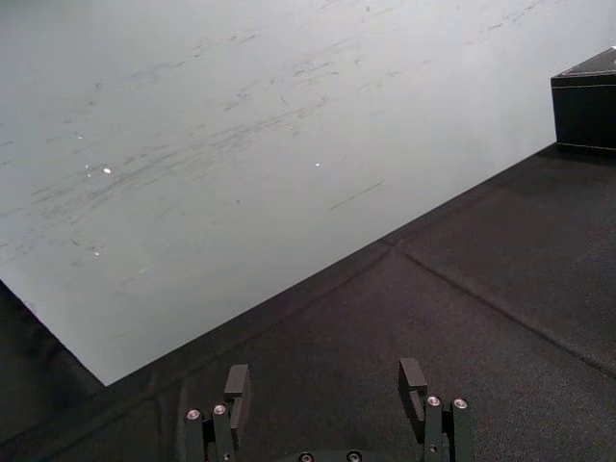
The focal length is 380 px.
1. Is the surface at (337, 332) farther from the camera than the surface at (393, 216), or is it the other way around?
surface at (393, 216)
2. The surface at (477, 379) is how far from the camera? Give it in cm. Round it. Digits only.
30
3. How far is the surface at (82, 63) from me, looking through this camera? Give it in cm. Round it. Digits only.
56
4. From the camera's point of view, is the surface at (520, 75) or the surface at (344, 337) farther away?
surface at (520, 75)
5. For this image, determine the depth of the surface at (283, 202). Give it in cm. Round it. Digits only.
67
6. I want to know how far the surface at (520, 75) is from the surface at (393, 216). Give it in cm. Round it. Digits only.
36
7. How far do you reckon the surface at (337, 332) is from the surface at (283, 202)? Give it in cm. Round it. Digits only.
30
